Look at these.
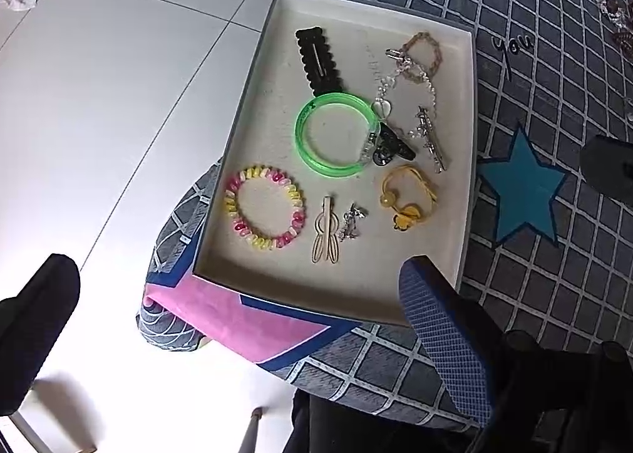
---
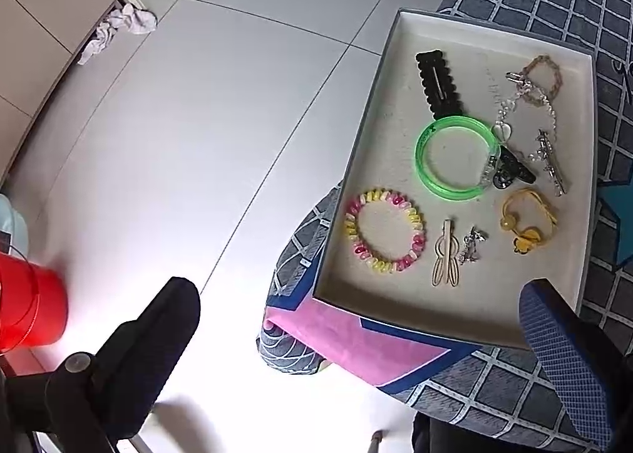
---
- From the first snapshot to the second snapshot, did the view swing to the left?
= yes
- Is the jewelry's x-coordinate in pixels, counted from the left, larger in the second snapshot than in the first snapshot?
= yes
